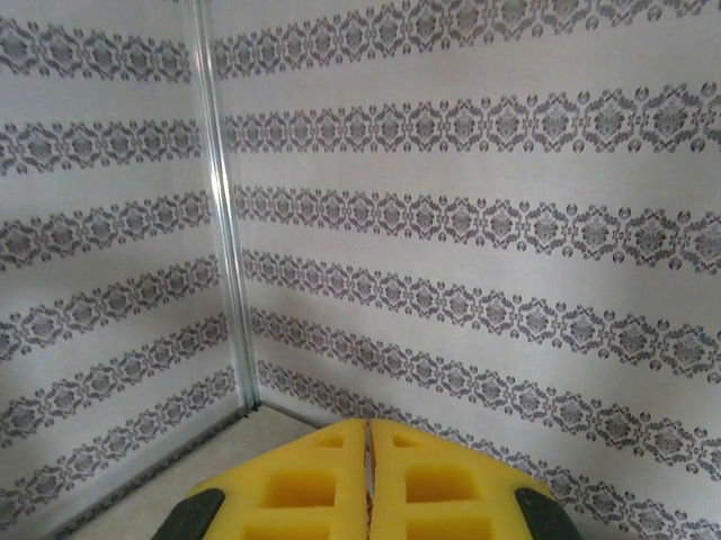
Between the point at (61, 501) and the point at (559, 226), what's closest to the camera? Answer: point at (559, 226)
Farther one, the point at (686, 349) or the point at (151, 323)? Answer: point at (151, 323)
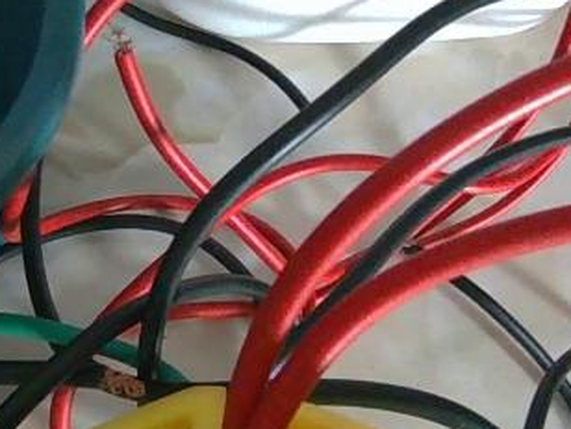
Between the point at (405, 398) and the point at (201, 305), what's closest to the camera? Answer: point at (405, 398)
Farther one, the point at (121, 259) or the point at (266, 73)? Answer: point at (266, 73)
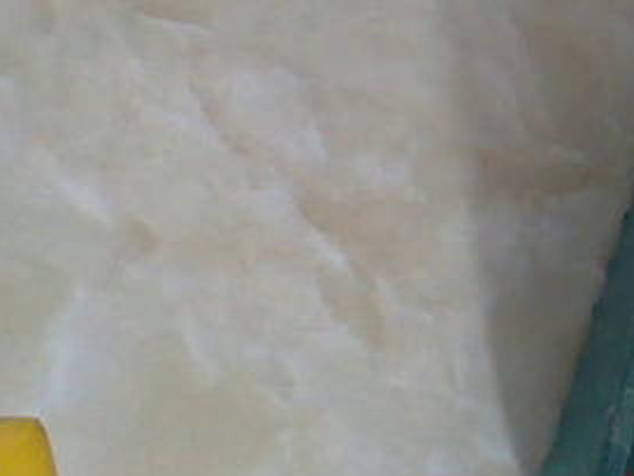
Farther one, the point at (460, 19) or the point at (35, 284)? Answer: point at (460, 19)
